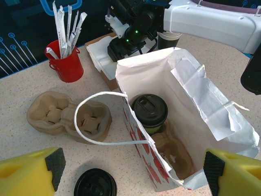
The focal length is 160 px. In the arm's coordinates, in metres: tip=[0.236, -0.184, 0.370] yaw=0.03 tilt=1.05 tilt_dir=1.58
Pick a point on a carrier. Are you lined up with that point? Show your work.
Carrier: pixel (179, 152)
Where the gripper would land if lowered straight down: (127, 190)
Error right in the picture ≈ 0.132 m
Error up in the picture ≈ 0.085 m
Picture right, in the arm's axes = (cos(yaw), sin(yaw)) = (cos(0.03), sin(0.03)) = (1.000, 0.030)
Picture up, in the arm's axes = (-sin(yaw), cos(yaw)) = (-0.030, 1.000)
Move = error right × picture right + error up × picture up = 0.132 × (1.000, 0.030) + 0.085 × (-0.030, 1.000) = (0.129, 0.089) m
New position = tip + move = (0.236, -0.184) + (0.129, 0.089) = (0.365, -0.095) m
Length of the move = √(0.129² + 0.089²) = 0.157 m
Lined up (within 0.02 m)? 0.157 ≥ 0.02, so no
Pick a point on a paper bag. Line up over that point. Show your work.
Paper bag: pixel (212, 105)
Where the gripper would land if lowered straight down: (127, 190)
Error right in the picture ≈ 0.130 m
Error up in the picture ≈ 0.106 m
Picture right, in the arm's axes = (cos(yaw), sin(yaw)) = (cos(0.03), sin(0.03)) = (1.000, 0.030)
Picture up, in the arm's axes = (-sin(yaw), cos(yaw)) = (-0.030, 1.000)
Move = error right × picture right + error up × picture up = 0.130 × (1.000, 0.030) + 0.106 × (-0.030, 1.000) = (0.127, 0.110) m
New position = tip + move = (0.236, -0.184) + (0.127, 0.110) = (0.363, -0.074) m
Length of the move = √(0.127² + 0.110²) = 0.168 m
Lined up before moving (within 0.02 m)? 0.168 ≥ 0.02, so no
